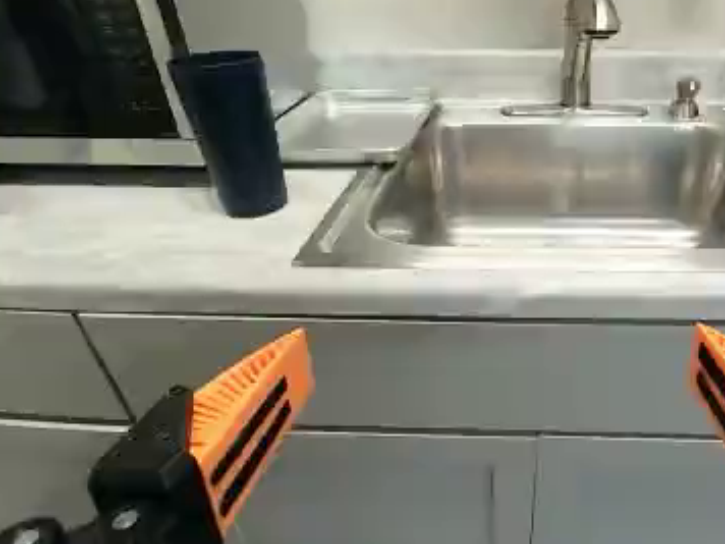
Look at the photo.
Depth comparison between the point at (49, 324) and the point at (502, 402): which is farther?

The point at (49, 324) is further away.

Please tell me the depth of the point at (607, 357) as seen from the camera.

The camera is 40.4 centimetres from the point at (607, 357).

Which object, the point at (540, 113) or the point at (253, 428), has more distance to the camera?

Farther: the point at (540, 113)

Can you tell how far the point at (396, 359) is from the camera?

46.9 centimetres from the camera.

Range to the point at (660, 510)?

48.6 centimetres or so.

What's the length of the vector from the point at (607, 357) to the point at (660, 510)?

They're about 23.1 centimetres apart.

Not the pixel distance, the real one: how far is the point at (540, 113) from the point at (253, 428)?

roughly 72.0 centimetres

